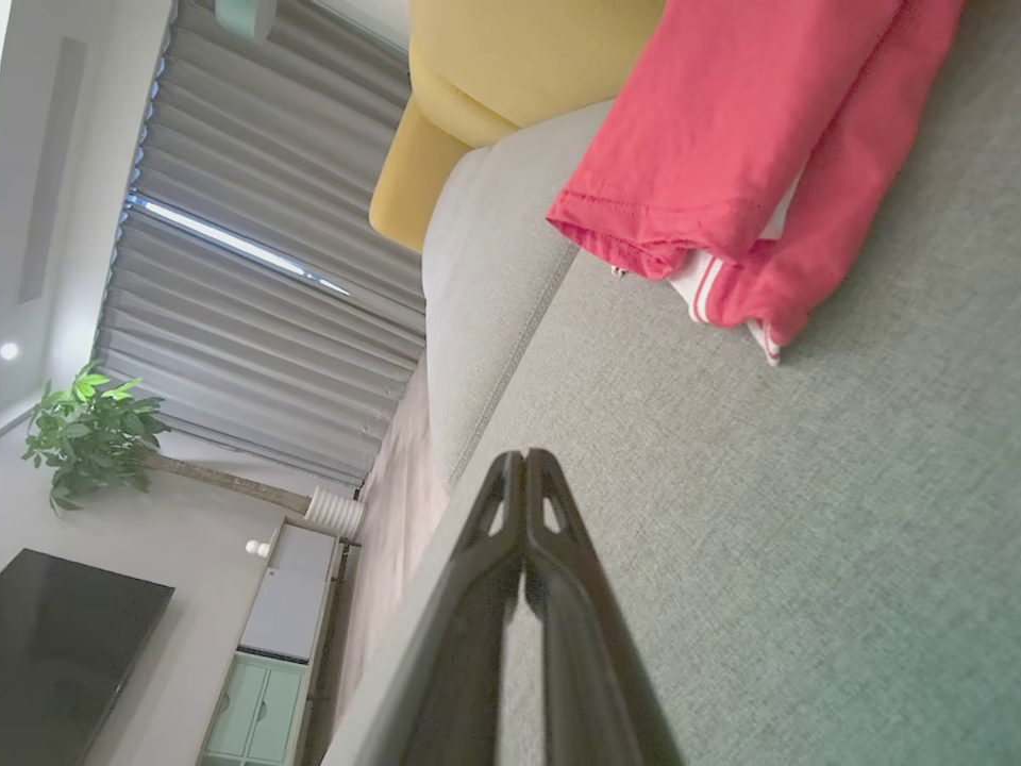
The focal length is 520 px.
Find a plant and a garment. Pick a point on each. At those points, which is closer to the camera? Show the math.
Plant: pixel (91, 432), depth ~ 277.3 cm
Garment: pixel (752, 160), depth ~ 16.1 cm
Comparison: 16.1 < 277.3
Answer: garment
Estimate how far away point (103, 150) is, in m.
2.945
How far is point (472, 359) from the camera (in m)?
0.668
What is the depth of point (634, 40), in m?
0.509
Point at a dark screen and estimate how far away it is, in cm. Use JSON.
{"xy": [19, 650], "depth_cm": 204.0}
